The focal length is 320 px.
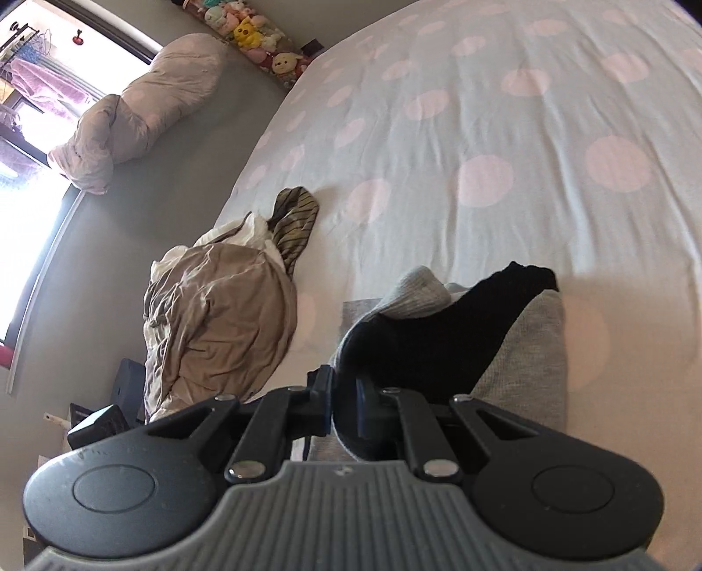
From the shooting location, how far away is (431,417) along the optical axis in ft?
0.262

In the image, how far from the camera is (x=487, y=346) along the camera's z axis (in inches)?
7.26

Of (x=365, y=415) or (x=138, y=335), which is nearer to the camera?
(x=365, y=415)

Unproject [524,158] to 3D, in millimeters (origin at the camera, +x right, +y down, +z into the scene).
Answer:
(183, -142, 281)

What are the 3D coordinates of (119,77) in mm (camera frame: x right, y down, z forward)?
(-1398, -1354, 1325)

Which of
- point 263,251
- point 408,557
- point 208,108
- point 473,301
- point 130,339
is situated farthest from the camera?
point 208,108

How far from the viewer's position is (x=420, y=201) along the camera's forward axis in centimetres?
35.1

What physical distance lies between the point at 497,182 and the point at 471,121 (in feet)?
0.375

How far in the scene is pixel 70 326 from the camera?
3.402ft

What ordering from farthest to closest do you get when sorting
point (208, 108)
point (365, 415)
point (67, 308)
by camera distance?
point (208, 108) → point (67, 308) → point (365, 415)

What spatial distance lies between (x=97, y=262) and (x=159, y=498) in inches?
59.29

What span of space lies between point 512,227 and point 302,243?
0.286 m

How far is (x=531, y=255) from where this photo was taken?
9.62 inches

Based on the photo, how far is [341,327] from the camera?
0.348 meters

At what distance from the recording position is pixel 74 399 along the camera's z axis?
1.040m

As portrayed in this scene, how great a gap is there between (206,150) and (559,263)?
1697mm

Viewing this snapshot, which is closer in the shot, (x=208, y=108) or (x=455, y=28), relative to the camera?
(x=455, y=28)

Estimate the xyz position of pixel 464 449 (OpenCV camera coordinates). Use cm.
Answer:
(2.9, 3.7, 7.1)

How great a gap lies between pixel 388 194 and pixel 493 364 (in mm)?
267

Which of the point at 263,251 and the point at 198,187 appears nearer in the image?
the point at 263,251

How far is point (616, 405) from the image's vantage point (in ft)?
0.518

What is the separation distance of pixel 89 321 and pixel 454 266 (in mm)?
1461

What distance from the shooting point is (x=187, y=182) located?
141.3 cm
